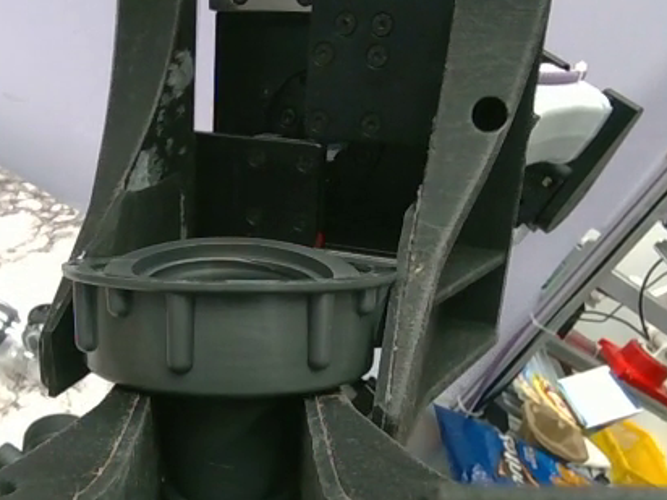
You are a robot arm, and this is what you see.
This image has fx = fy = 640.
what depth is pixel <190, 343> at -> I'd say 0.110 m.
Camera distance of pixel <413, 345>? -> 0.129 m from the camera.
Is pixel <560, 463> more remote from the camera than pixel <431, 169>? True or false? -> True.
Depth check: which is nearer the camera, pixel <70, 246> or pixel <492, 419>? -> pixel <70, 246>
